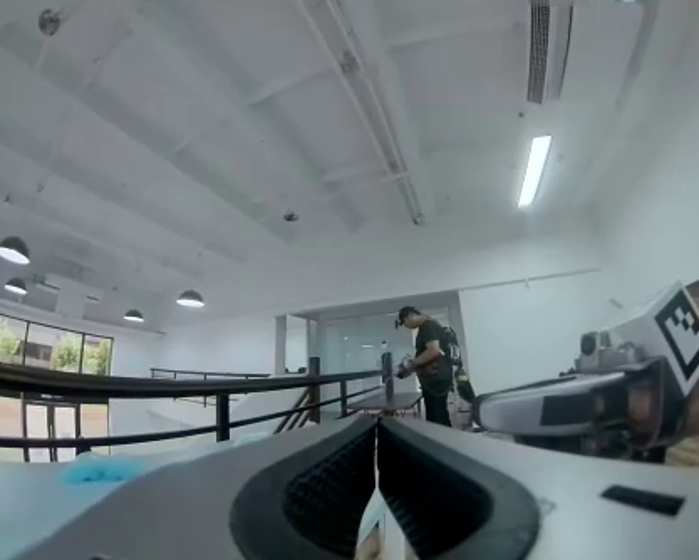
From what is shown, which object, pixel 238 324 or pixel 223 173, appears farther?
pixel 238 324

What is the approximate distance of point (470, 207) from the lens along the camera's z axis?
12.951 ft

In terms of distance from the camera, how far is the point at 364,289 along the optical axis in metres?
4.503

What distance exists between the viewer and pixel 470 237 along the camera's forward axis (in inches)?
154.10

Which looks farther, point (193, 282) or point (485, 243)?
point (193, 282)

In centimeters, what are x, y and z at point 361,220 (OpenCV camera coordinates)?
(21.3, -112.7, 472.1)

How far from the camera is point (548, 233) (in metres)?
3.379

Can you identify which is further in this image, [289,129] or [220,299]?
[220,299]

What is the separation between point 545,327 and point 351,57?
4210 millimetres

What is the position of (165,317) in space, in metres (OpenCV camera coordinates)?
(-5.200, 1.013, 6.320)

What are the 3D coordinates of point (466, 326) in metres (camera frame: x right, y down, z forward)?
(1.829, 0.719, 3.672)

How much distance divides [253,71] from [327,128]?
3.460 ft

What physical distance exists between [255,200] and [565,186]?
16.674 ft

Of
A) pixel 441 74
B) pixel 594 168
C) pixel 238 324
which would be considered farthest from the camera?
pixel 238 324

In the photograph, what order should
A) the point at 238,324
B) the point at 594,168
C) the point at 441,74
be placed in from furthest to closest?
the point at 238,324
the point at 594,168
the point at 441,74

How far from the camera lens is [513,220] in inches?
144.23

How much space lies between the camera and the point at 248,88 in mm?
2274

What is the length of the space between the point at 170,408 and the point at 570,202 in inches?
408.71

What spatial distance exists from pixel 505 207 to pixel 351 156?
8.840 ft

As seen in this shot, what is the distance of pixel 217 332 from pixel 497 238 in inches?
248.53

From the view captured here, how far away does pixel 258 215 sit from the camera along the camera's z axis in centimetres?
446.7

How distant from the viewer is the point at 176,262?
5.644 m

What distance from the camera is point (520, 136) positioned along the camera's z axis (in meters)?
2.482
